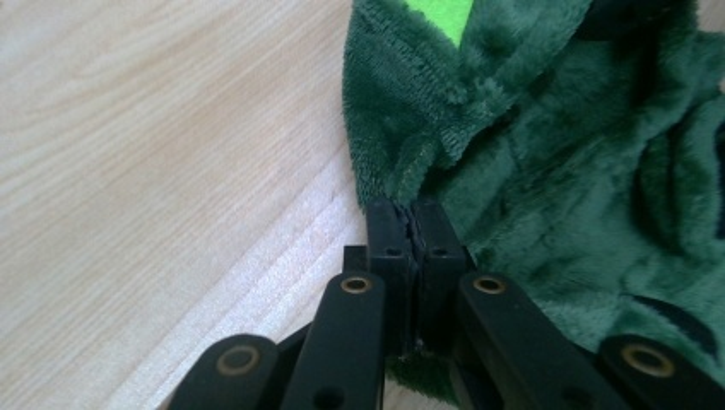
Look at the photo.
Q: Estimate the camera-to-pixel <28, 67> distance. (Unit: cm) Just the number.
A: 15.0
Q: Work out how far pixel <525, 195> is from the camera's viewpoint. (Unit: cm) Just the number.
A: 11.5
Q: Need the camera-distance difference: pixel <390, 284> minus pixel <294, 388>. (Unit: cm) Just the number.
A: 3.0
